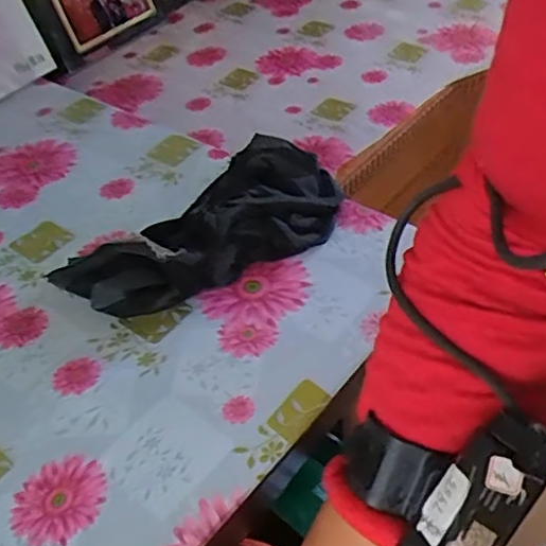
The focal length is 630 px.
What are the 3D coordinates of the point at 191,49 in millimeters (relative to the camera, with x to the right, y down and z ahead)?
(-106, -290, 825)

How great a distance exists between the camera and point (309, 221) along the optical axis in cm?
47.0

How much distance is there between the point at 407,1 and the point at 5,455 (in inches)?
31.36

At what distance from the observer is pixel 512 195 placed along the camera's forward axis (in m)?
0.26

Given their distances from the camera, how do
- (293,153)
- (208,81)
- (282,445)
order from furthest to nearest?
(208,81), (293,153), (282,445)

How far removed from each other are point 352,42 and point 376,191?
23.3 centimetres

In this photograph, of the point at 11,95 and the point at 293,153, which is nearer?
the point at 293,153

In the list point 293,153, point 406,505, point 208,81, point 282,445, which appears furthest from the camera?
point 208,81

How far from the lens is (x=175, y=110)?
2.329 ft

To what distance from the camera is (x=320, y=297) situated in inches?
17.33

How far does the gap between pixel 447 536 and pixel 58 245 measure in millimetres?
366

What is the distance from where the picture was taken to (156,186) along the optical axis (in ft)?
1.81

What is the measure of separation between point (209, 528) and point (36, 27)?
0.58 m

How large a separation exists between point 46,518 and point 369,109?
0.51 metres

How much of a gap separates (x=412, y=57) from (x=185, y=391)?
0.55m

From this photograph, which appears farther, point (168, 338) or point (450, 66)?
point (450, 66)

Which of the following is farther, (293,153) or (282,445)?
(293,153)

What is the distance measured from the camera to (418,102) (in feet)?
2.25

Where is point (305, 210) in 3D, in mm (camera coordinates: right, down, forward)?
(24, -47, 473)

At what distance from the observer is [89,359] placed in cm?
41.6

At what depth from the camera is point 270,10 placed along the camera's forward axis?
0.90m

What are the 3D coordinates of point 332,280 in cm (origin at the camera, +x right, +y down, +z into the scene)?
(4.2, 0.5, 45.0)

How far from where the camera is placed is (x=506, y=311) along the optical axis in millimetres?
279
